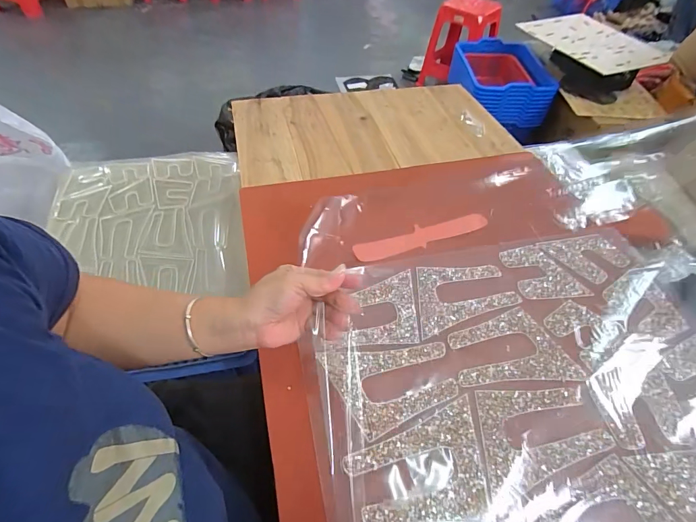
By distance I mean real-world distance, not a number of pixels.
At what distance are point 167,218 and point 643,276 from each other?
959 mm

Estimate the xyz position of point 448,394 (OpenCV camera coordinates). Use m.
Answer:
(0.119, 0.158, 0.448)

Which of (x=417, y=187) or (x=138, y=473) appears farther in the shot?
(x=417, y=187)

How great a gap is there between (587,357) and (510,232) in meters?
0.226

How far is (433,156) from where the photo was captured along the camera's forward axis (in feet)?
2.658

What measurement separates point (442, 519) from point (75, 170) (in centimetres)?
122.8

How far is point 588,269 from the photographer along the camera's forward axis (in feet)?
1.899

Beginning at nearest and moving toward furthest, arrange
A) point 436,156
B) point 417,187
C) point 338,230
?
point 338,230, point 417,187, point 436,156

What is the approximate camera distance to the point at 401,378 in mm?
460

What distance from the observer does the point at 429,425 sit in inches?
16.70

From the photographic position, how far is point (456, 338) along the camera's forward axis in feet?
1.623

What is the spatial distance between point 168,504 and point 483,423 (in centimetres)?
32.5

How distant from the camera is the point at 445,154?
809 millimetres

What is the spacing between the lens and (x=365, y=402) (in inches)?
17.27

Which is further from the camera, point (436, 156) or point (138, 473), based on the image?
point (436, 156)

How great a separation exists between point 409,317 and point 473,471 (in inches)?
7.58

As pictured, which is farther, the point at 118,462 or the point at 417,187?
the point at 417,187

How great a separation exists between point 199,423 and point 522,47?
2.335 metres

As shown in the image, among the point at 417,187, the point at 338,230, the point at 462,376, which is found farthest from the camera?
the point at 417,187

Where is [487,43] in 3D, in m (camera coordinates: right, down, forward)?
(0.759, -1.185, 2.053)

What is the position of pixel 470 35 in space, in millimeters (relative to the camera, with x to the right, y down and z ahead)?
(707, -1303, 2177)

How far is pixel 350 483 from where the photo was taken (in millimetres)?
384

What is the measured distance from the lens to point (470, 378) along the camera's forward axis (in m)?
0.461
